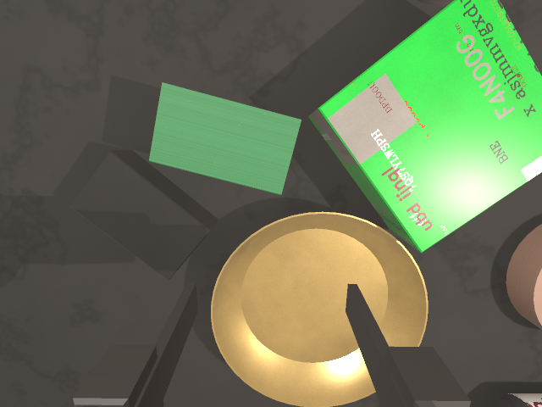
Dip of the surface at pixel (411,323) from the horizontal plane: 57 deg
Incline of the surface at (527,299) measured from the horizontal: 90 deg
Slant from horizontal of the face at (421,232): 0 deg
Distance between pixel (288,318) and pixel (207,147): 146 mm
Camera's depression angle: 78 deg
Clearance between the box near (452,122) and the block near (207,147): 11 mm
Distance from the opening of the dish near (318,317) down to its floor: 23 mm
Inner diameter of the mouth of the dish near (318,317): 146 mm
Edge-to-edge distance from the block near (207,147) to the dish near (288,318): 19 mm
